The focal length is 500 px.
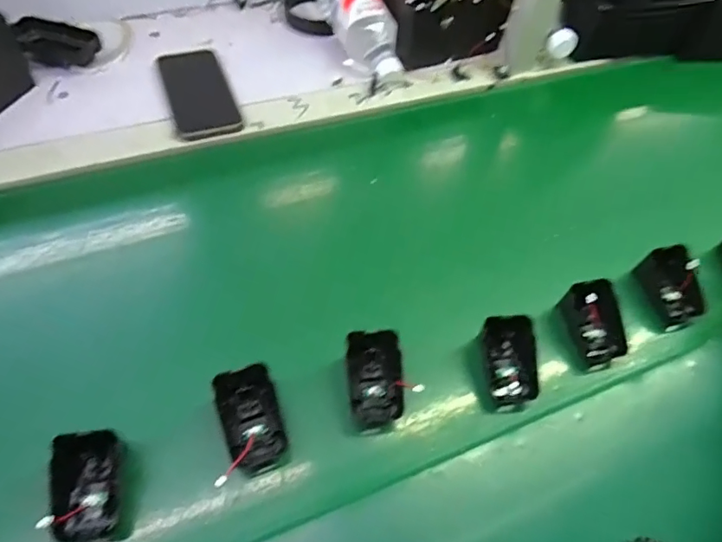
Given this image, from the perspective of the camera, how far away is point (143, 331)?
0.74 m

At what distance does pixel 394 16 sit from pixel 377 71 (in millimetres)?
76

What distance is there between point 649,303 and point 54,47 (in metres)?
0.75

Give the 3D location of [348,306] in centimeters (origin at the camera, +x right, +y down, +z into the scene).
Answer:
(-2.0, 5.8, 80.2)

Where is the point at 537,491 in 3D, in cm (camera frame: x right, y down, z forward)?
(13.2, 16.5, 37.1)

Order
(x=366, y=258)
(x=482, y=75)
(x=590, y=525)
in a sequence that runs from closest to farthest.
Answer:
(x=590, y=525) → (x=482, y=75) → (x=366, y=258)

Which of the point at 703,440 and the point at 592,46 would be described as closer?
the point at 703,440

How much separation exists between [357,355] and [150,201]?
0.34 m

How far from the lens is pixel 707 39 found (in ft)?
2.34

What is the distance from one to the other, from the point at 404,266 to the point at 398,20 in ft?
1.25

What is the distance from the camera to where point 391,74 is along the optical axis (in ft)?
2.05

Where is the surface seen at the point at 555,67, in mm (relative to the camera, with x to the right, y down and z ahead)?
(272, -285, 694)

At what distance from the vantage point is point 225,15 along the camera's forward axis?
706mm

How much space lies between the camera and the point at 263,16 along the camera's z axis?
27.98 inches

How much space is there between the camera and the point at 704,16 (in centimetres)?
67.5

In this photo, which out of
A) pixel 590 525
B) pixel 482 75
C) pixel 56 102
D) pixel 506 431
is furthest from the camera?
pixel 482 75

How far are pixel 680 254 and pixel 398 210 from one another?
0.43m

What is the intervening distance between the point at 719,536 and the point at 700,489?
0.113 feet

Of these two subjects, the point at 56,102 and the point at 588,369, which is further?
the point at 56,102

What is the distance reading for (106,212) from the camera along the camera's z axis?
55.6 centimetres

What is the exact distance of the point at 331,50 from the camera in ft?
2.33

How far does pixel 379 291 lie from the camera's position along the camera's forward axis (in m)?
0.83

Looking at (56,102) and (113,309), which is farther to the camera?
(113,309)
